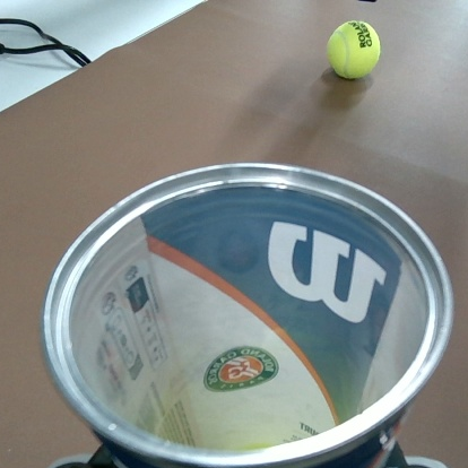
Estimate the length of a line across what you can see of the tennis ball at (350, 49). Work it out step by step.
Real size: about 6.7 cm
Opposite edges: (327, 49), (380, 49)
Apparent size = 380 - 327 = 53 px
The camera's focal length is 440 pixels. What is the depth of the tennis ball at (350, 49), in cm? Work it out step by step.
Depth = focal length * real size / apparent size = 440 * 6.7 / 53 = 55.6 cm
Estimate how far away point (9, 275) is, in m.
0.330
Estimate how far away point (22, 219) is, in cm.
36.8
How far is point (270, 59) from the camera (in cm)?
58.9
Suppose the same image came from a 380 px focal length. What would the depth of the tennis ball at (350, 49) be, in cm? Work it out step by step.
Depth = focal length * real size / apparent size = 380 * 6.7 / 53 = 48.0 cm
